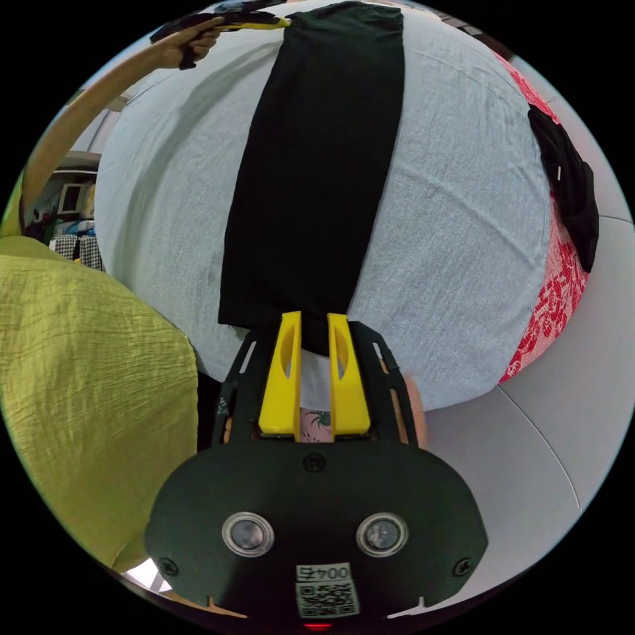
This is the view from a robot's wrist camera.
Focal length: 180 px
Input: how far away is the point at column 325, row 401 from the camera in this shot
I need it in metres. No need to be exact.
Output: 0.27 metres.
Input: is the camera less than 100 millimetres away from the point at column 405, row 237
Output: No.
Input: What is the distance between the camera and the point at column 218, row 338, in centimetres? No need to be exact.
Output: 26 centimetres.
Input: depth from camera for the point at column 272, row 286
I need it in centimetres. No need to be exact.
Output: 22 centimetres.
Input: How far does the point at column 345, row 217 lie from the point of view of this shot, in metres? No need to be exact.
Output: 0.19 metres.
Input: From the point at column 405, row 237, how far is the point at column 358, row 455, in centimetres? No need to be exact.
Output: 22 centimetres.
